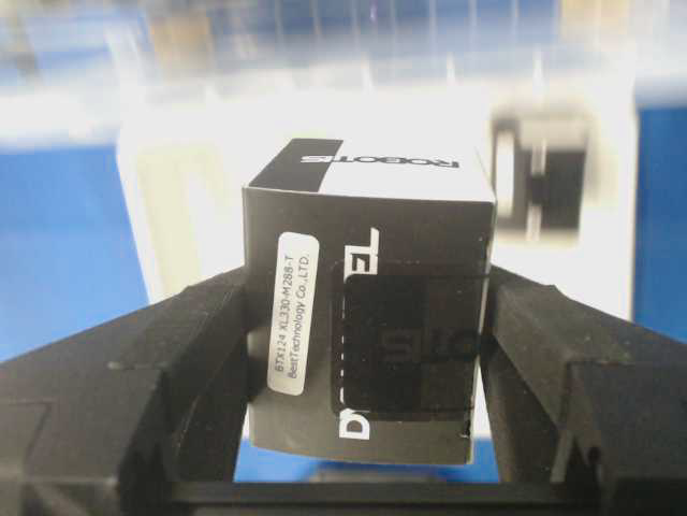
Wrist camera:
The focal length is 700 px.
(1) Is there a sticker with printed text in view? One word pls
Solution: Yes
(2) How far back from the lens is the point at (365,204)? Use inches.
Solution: 4.9
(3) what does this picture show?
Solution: A small black and white Dynamixel box from Robotis with a white label is held between two dark gripper fingers, with a blurry white and blue background behind it.
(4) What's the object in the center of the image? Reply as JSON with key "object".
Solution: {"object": "box"}
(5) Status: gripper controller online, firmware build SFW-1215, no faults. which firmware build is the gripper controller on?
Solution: SFW-1215
